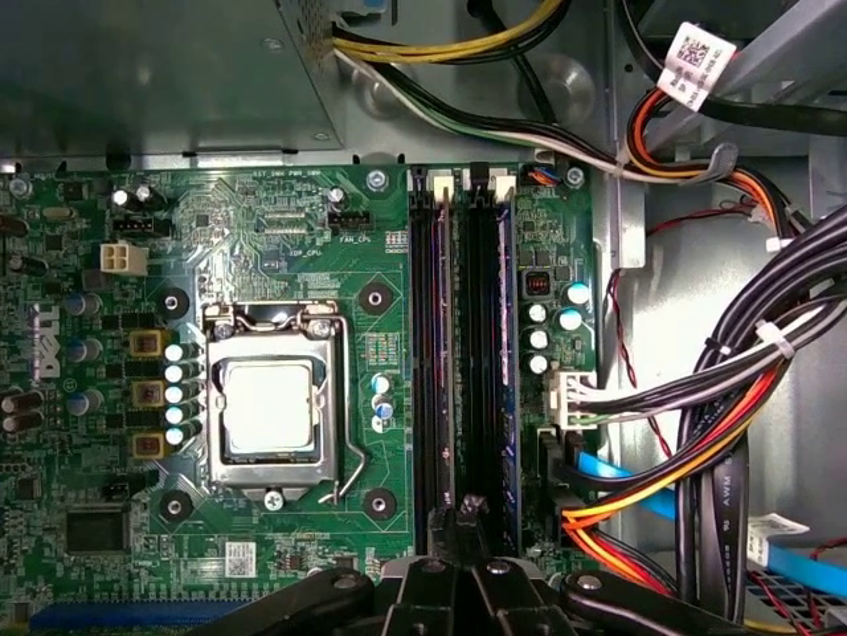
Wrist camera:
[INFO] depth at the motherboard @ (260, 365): 7 inches
